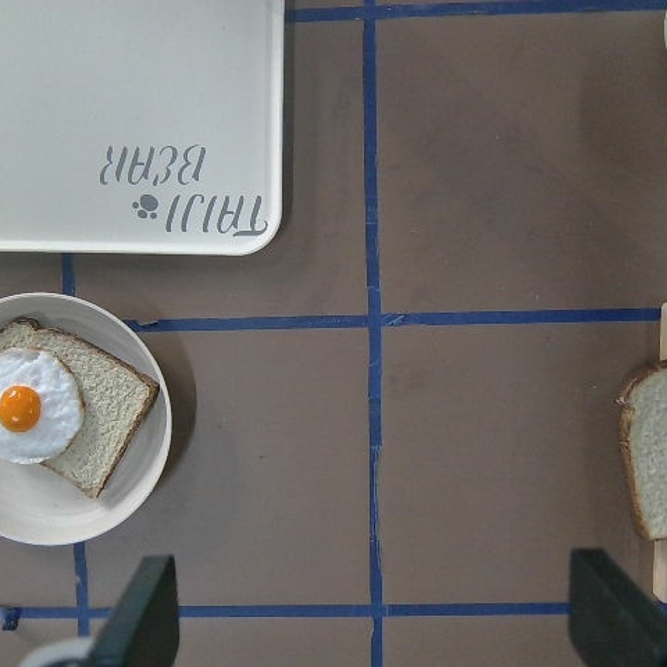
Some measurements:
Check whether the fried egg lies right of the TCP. No.
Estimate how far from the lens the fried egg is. Approx. 19 in.
